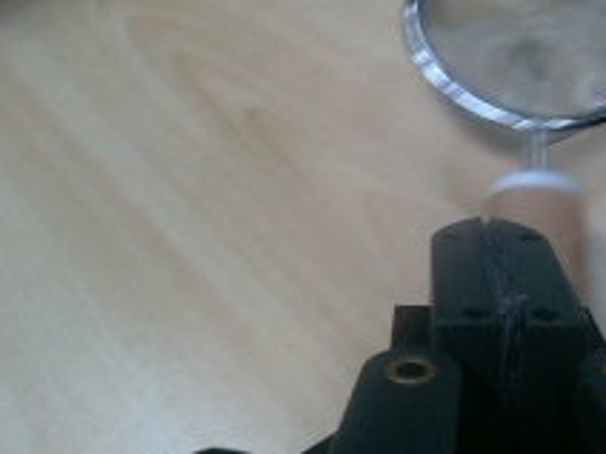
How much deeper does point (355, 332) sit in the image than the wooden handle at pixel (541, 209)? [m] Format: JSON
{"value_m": 0.023}
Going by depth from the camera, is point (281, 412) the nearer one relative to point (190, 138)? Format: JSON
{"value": true}
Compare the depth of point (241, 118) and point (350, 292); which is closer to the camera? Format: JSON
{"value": "point (350, 292)"}
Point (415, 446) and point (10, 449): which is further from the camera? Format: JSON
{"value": "point (10, 449)"}
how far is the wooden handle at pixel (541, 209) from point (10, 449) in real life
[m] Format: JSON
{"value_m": 0.141}
